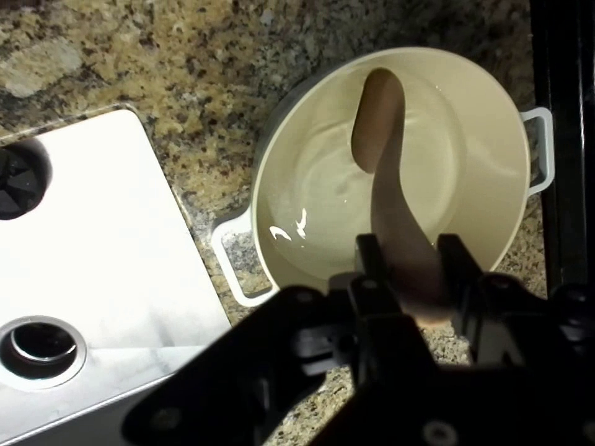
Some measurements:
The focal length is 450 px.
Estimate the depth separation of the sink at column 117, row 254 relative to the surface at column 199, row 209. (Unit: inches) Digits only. 6.2
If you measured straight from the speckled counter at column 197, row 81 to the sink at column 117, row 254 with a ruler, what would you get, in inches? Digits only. 11.5
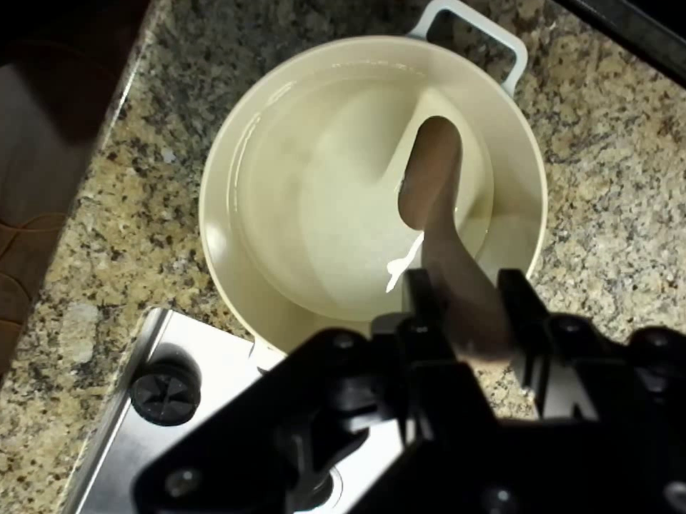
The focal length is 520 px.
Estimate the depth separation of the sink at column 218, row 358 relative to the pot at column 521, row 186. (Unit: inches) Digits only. 10.9
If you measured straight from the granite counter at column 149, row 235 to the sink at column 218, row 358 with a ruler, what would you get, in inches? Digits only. 10.0
